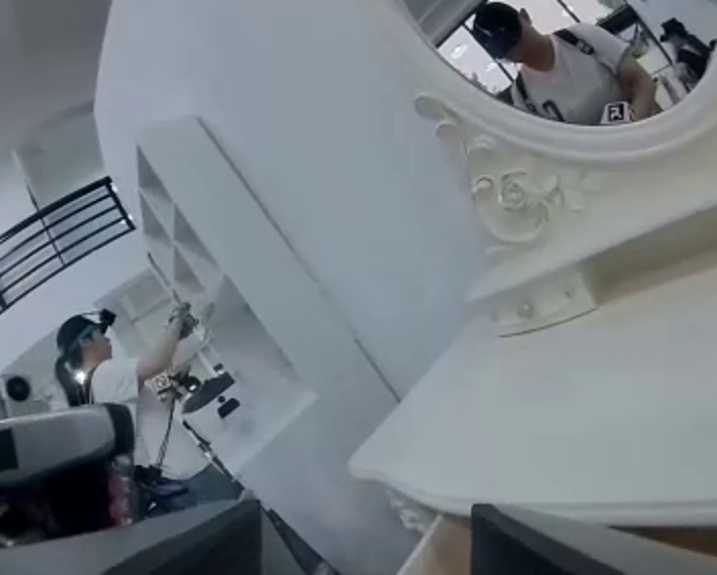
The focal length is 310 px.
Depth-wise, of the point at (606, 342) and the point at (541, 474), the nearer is the point at (541, 474).
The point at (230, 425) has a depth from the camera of 1.840 metres.
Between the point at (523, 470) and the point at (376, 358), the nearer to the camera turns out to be the point at (523, 470).
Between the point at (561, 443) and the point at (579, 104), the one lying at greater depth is the point at (579, 104).
